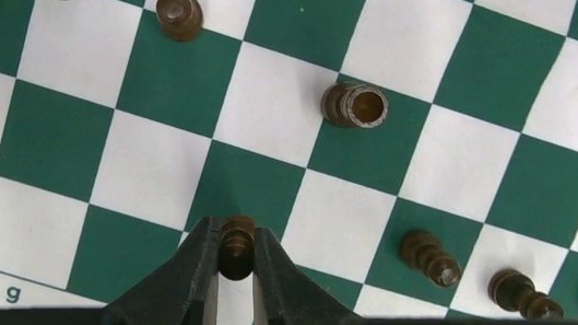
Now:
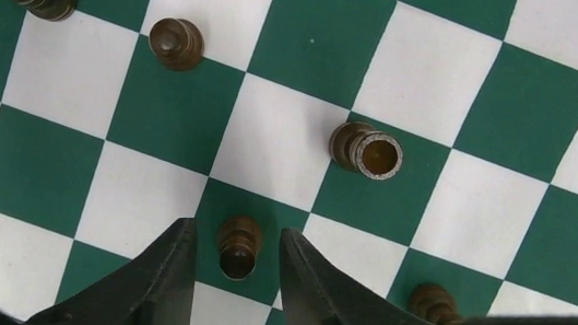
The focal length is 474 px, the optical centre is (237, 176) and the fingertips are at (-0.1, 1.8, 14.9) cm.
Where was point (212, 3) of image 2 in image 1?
out of view
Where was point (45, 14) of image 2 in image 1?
out of view
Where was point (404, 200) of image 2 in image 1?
[391, 152]
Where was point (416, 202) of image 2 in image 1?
[402, 155]
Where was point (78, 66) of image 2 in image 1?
[87, 41]
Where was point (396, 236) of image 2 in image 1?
[385, 187]
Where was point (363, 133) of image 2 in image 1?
[352, 88]
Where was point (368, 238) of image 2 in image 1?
[360, 189]
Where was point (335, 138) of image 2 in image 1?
[327, 98]
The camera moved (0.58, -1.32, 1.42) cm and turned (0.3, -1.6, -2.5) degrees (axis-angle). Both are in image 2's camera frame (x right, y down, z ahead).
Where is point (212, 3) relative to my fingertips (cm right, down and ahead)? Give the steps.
Same point in image 1: out of view, so can't triangulate
Estimated depth ≈ 15.1 cm
Right of the camera = (x - centre x) * depth / focal length = (212 - 237) * 15.1 / 474 = -0.8 cm
Down from the camera = (y - centre y) * depth / focal length = (3 - 176) * 15.1 / 474 = -5.5 cm
Offset = (right, down, depth) - fingertips = (-0.8, -5.5, 15.1) - (-0.1, 1.8, 14.9) = (-0.7, -7.3, 0.2) cm
Would the fingertips close on that exact spot? no
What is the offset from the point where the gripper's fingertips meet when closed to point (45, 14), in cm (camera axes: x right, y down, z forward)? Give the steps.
Same point in image 1: out of view, so can't triangulate
Estimated depth ≈ 14.5 cm
Right of the camera = (x - centre x) * depth / focal length = (45 - 237) * 14.5 / 474 = -5.9 cm
Down from the camera = (y - centre y) * depth / focal length = (14 - 176) * 14.5 / 474 = -5.0 cm
Offset = (right, down, depth) - fingertips = (-5.9, -5.0, 14.5) - (-0.1, 1.8, 14.9) = (-5.8, -6.8, -0.4) cm
Would the fingertips close on that exact spot? no
